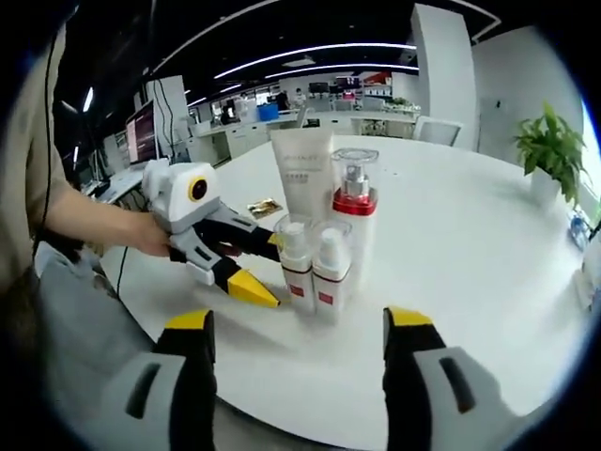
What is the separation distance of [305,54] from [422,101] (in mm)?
3660

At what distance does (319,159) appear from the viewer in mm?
167

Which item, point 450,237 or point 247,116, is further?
point 247,116

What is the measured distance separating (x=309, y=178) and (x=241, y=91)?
21.056ft

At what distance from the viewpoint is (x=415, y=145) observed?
81.1cm

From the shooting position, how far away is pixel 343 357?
0.541 ft

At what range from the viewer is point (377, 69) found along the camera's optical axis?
394.7cm

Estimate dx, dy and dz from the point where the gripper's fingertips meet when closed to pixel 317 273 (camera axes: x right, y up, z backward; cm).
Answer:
(0.4, 1.4, -3.2)

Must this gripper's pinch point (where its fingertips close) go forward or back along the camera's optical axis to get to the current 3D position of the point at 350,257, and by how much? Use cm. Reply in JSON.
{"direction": "forward", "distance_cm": 4.0}

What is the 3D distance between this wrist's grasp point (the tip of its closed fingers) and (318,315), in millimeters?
89

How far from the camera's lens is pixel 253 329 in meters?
0.20

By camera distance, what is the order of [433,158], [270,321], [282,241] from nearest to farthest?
[282,241]
[270,321]
[433,158]

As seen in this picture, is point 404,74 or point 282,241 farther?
point 404,74

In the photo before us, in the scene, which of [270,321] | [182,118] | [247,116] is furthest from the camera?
[182,118]

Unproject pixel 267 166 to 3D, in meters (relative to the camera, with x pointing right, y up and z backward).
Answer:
(-0.117, 0.210, -0.694)

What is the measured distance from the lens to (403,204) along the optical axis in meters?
0.38

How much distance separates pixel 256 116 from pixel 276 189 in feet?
8.97

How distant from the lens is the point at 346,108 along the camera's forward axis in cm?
364.2

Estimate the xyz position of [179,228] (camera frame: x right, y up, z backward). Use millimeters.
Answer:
(-127, -5, -183)

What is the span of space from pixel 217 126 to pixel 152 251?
407.6cm

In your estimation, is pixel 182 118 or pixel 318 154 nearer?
pixel 318 154

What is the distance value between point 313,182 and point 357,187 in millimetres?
43

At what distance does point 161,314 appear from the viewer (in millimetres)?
222

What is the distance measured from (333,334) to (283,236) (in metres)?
0.13

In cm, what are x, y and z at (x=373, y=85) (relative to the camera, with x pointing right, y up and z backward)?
(208.1, 388.2, -425.5)

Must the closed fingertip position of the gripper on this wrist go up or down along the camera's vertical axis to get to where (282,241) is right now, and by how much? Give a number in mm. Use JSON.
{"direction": "up", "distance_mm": 42}

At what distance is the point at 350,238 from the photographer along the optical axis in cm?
16.5
